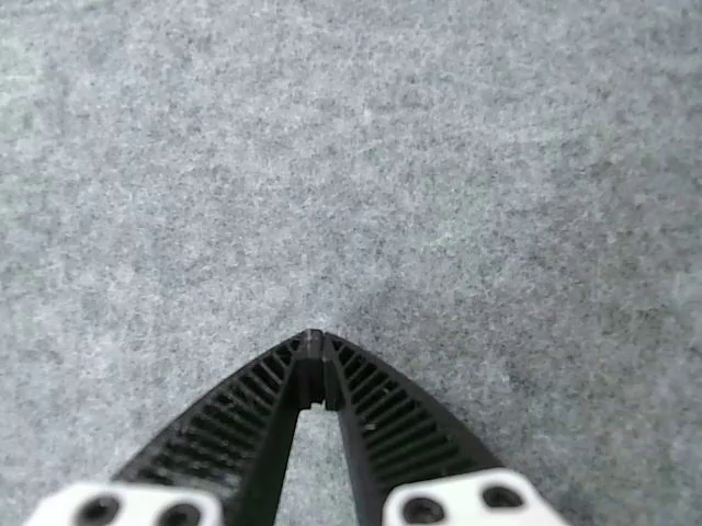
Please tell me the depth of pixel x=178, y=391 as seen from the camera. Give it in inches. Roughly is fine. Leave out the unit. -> 6
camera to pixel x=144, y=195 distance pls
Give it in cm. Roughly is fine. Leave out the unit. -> 15
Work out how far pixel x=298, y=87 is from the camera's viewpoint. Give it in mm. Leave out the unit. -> 142
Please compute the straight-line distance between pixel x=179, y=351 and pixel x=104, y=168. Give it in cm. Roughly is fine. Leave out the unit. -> 6
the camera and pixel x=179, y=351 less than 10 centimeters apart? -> nope
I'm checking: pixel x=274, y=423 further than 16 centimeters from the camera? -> nope
